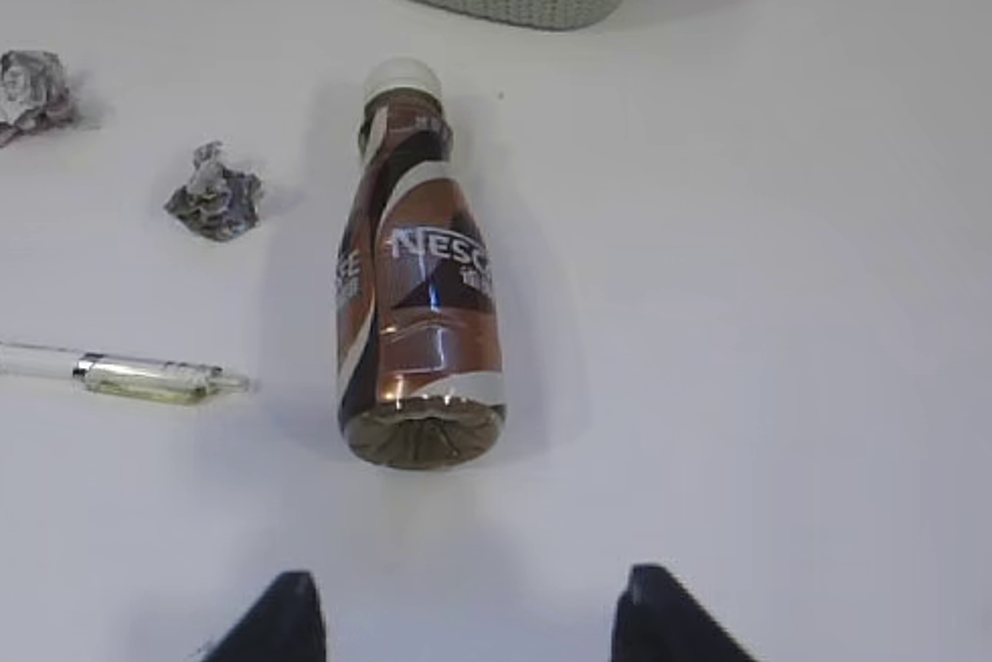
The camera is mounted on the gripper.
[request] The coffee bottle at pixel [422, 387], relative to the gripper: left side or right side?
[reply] left
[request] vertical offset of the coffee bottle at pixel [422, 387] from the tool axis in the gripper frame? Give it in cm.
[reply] down by 5.8 centimeters
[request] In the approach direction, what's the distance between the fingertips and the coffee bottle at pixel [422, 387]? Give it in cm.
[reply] around 19.1 centimeters
